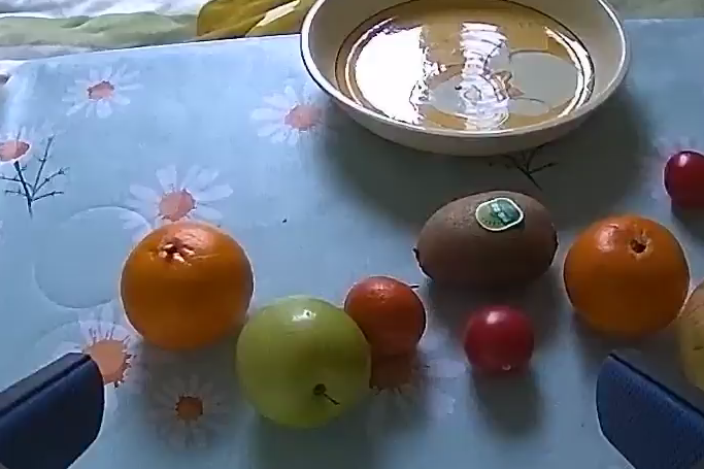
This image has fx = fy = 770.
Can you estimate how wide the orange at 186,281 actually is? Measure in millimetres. 59
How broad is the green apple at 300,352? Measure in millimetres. 54
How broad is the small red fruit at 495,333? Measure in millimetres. 31
